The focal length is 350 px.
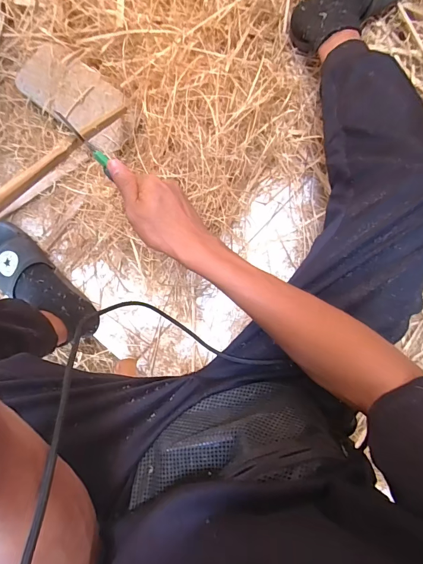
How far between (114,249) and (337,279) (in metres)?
0.45

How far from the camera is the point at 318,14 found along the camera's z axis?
2.004 feet

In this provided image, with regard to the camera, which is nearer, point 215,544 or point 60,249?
point 215,544

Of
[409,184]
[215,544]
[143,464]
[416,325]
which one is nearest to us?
[215,544]

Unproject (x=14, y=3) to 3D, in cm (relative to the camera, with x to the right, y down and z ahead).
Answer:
(-36.6, -51.8, 64.8)

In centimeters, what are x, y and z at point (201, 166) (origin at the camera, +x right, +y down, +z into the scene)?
(-1.7, -20.4, 61.6)

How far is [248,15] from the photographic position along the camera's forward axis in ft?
2.23

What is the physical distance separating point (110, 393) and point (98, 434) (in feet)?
0.13

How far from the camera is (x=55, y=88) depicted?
626mm

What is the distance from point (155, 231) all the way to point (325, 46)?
0.50 m

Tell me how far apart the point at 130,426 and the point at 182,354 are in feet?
1.20

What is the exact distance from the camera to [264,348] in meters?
0.41

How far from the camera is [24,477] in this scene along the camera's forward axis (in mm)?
206

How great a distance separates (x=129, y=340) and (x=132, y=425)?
0.36m

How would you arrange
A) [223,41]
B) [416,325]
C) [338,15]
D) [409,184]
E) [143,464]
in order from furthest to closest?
[416,325], [223,41], [338,15], [409,184], [143,464]

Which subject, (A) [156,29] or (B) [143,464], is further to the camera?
(A) [156,29]

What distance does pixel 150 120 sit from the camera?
0.62m

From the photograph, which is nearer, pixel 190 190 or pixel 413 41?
pixel 190 190

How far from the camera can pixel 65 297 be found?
0.60 m

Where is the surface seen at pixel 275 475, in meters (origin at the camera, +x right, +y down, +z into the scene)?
(0.055, 0.164, 0.297)

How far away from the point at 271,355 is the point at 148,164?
1.386ft

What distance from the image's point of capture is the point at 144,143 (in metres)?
0.63

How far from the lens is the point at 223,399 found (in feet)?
1.25
